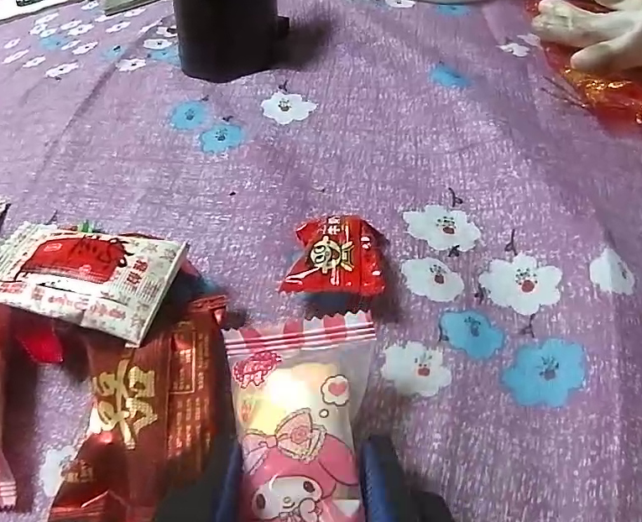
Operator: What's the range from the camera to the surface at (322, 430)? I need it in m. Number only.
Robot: 0.110
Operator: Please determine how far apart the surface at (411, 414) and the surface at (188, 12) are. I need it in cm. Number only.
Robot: 22.6
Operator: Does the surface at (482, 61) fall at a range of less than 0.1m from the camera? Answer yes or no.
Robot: No
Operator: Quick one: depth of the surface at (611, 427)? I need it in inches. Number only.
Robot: 4.8
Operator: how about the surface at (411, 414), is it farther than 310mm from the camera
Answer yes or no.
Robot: No
